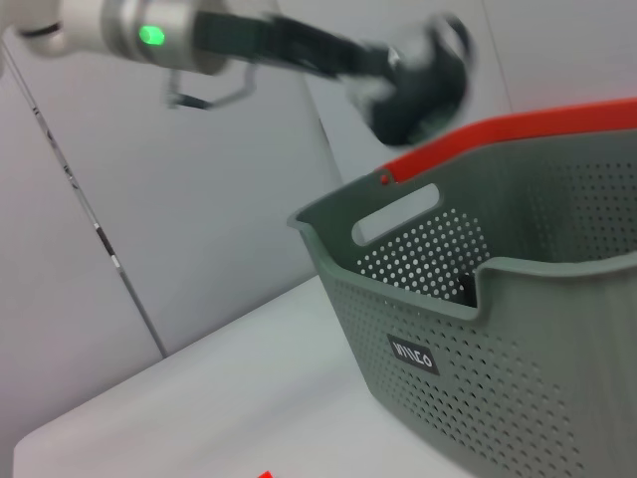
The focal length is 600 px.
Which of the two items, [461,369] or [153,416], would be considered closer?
[461,369]

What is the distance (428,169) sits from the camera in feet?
2.086

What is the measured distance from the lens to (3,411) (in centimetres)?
85.0

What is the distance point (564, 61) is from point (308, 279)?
0.563 metres

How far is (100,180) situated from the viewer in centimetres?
85.5

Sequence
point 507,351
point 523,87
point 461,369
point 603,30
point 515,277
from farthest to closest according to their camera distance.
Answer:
point 523,87
point 603,30
point 461,369
point 507,351
point 515,277

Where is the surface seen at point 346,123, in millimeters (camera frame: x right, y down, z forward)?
(33, -177, 906)

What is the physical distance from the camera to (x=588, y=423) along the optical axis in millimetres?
313

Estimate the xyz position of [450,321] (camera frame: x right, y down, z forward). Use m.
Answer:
(0.078, 0.049, 0.372)

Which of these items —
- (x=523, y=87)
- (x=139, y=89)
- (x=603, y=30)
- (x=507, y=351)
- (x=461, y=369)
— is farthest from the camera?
(x=139, y=89)

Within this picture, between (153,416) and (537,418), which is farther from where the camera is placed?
(153,416)

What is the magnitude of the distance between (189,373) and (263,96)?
16.83 inches

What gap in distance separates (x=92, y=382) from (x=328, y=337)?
0.381m

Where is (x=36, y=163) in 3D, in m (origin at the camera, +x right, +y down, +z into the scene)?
(-0.388, -0.105, 0.820)

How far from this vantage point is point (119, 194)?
2.850 feet

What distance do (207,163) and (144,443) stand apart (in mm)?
413

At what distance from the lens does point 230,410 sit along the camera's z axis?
68.5cm

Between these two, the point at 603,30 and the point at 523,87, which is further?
the point at 523,87

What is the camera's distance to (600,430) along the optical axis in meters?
0.308

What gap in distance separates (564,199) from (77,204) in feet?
2.080

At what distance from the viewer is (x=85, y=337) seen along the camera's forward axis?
881 mm

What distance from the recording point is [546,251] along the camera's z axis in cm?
64.1

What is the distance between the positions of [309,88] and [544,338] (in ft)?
2.363
